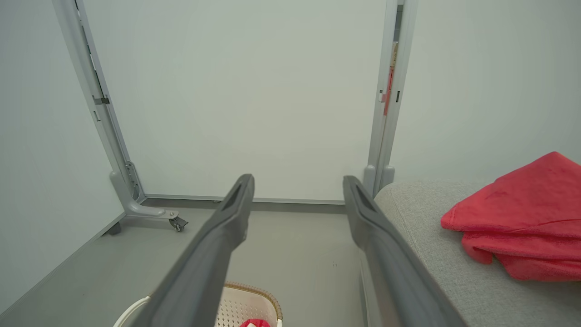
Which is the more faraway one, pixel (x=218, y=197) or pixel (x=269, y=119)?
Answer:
pixel (x=218, y=197)
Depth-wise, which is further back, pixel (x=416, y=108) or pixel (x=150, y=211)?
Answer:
pixel (x=150, y=211)
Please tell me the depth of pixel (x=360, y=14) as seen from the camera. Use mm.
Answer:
631 millimetres
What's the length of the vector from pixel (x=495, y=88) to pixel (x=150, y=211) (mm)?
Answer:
1248 millimetres
